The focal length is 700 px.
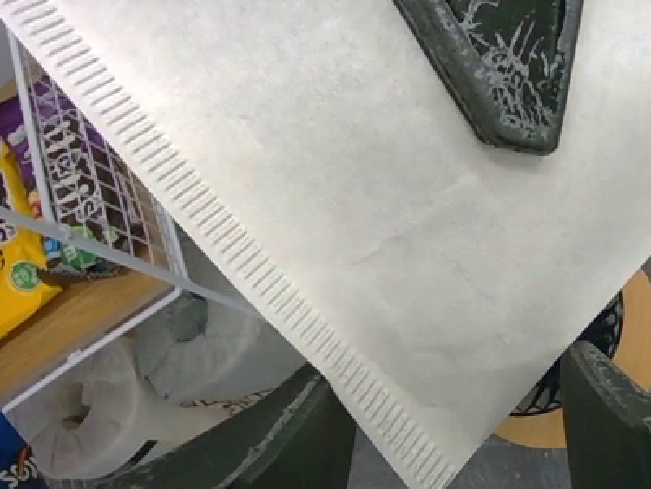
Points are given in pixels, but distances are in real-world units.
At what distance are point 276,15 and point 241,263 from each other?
4.1cm

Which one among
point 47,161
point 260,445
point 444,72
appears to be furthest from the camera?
point 47,161

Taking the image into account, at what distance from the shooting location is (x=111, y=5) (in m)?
0.12

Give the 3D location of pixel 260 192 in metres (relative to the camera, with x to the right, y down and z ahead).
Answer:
(-0.010, -0.009, 0.120)

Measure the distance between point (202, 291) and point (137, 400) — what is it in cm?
19.1

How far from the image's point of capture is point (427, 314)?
0.403ft

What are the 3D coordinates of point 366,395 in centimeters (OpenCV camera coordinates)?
(0.7, 2.6, 12.2)

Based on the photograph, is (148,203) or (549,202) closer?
(549,202)

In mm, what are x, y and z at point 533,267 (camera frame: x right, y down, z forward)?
(38, 4, 124)

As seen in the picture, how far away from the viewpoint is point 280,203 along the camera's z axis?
0.396ft

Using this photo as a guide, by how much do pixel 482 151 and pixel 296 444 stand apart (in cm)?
5.9

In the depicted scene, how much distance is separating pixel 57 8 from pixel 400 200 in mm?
59

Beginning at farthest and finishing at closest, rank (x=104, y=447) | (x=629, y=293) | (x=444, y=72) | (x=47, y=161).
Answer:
(x=104, y=447) > (x=47, y=161) > (x=629, y=293) > (x=444, y=72)

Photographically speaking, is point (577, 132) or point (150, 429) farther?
point (150, 429)

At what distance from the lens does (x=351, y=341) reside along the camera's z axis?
12.3 cm

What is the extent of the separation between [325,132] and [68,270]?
275 millimetres

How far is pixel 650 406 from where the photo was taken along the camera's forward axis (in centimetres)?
9.6

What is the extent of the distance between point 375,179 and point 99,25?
0.158ft

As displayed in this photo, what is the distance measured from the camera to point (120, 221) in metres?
0.37

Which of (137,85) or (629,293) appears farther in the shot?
(629,293)

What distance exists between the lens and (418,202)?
0.12 metres

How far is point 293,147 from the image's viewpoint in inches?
4.73

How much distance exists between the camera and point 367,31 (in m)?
0.12
